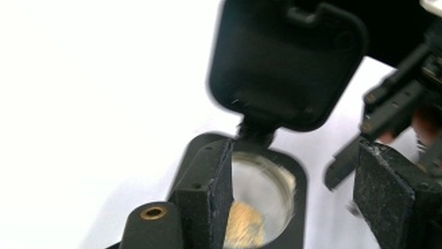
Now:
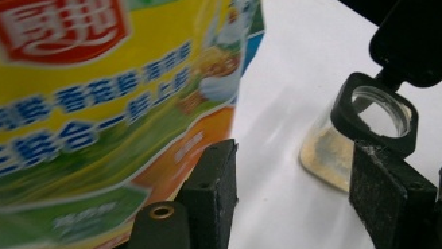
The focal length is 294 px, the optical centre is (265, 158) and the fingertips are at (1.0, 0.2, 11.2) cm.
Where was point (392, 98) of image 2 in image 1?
[267, 161]
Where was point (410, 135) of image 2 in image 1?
[294, 225]
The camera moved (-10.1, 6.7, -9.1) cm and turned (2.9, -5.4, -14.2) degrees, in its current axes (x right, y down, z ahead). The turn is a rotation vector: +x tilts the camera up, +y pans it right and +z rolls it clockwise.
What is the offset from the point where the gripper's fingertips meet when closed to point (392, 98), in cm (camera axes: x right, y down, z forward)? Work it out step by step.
Same point in image 1: (267, 161)
Lens distortion: small
Without the rotation = (267, 161) rotated by (-2.9, 5.4, 14.2) degrees = (292, 180)
Shift in x = 292 − 392 = -100 px
Pixels from centre = 292 − 265 = 27 px
Depth = (focal length × move right − pixels from centre × move ahead) ÷ shift = (294 × (-10.1) − 27 × (-9.1)) ÷ (-100) = (-2969.4 − (-245.7)) ÷ (-100) = -2723.7 ÷ (-100) = 27.2 cm
Right of the camera ≈ 11.9 cm
Down from the camera ≈ -5.6 cm
From the fingertips = (right, down, depth) − fingertips = (11.9, -5.6, 27.2) − (1.0, 0.2, 11.2) = (10.9, -5.8, 16.0) cm
Between the fingers? no
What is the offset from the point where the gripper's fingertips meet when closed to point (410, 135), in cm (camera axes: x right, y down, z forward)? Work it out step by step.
Same point in image 1: (294, 225)
Lens distortion: small
Without the rotation = (294, 225) rotated by (-2.9, 5.4, 14.2) degrees = (303, 250)
Shift in y = 250 − 135 = 115 px
Pixels from centre = 250 − 158 = 92 px
Depth = (focal length × move down − pixels from centre × move ahead) ÷ shift = (294 × 6.7 − 92 × (-9.1)) ÷ 115 = (1969.8 − (-837.2)) ÷ 115 = 2807 ÷ 115 = 24.4 cm
Right of the camera = (x − centre x) × depth ÷ focal length = (410 − 265) × 24.4 ÷ 294 = 12.0 cm
Down from the camera = (y − centre y) × depth ÷ focal length = (135 − 158) × 24.4 ÷ 294 = -1.9 cm
From the fingertips = (right, down, depth) − fingertips = (12.0, -1.9, 24.4) − (1.0, 0.2, 11.2) = (11.0, -2.1, 13.2) cm
Between the fingers? no
